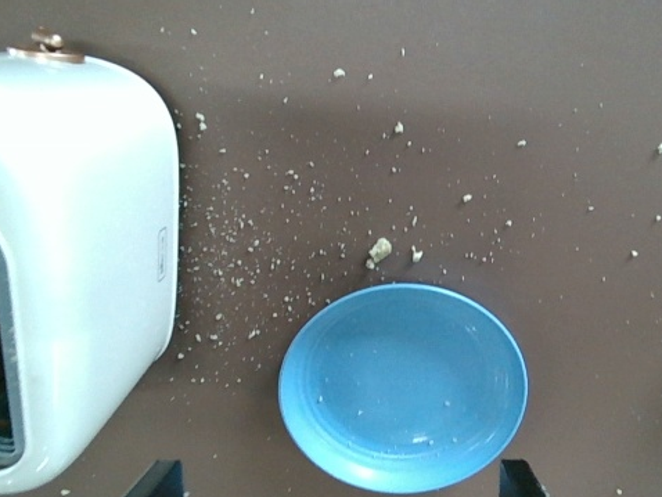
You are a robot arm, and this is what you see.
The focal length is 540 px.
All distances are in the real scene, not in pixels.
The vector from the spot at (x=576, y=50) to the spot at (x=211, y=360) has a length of 36 centimetres.
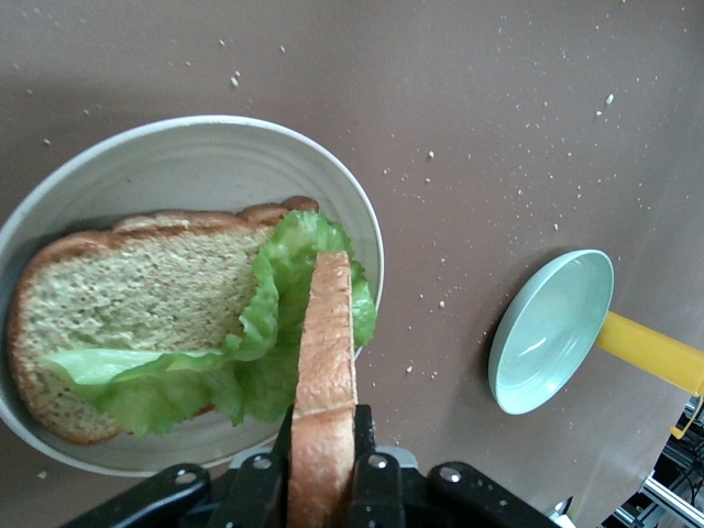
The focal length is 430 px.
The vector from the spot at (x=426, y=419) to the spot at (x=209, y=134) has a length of 34 centimetres.
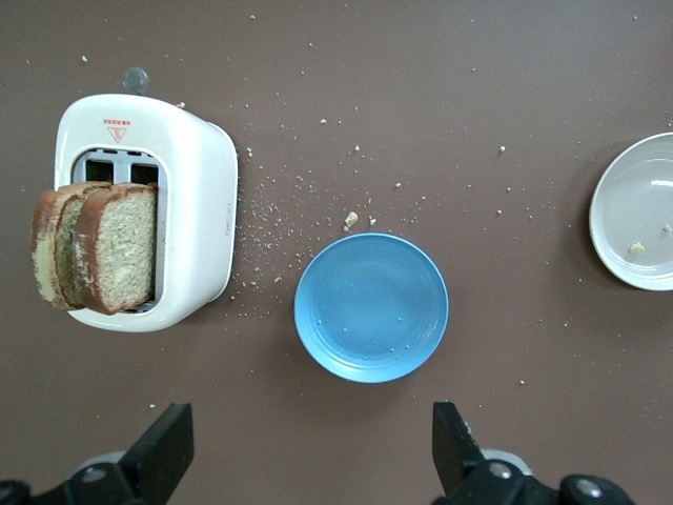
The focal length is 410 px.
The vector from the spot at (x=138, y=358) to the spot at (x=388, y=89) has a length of 49 centimetres.
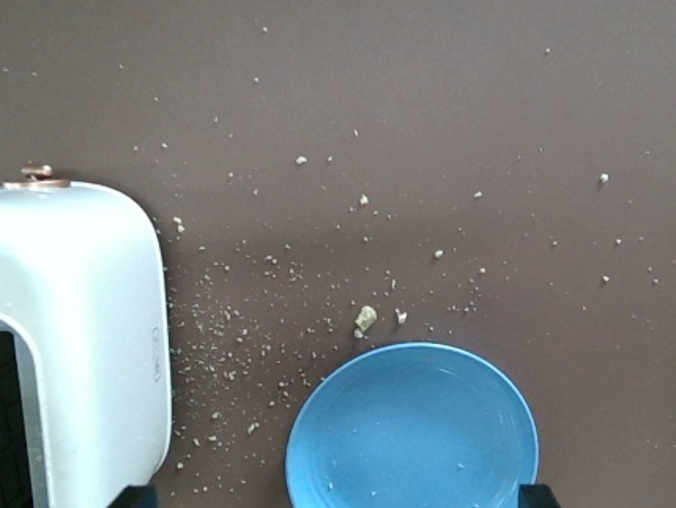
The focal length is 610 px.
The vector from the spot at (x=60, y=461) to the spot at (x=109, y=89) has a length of 25 centimetres.
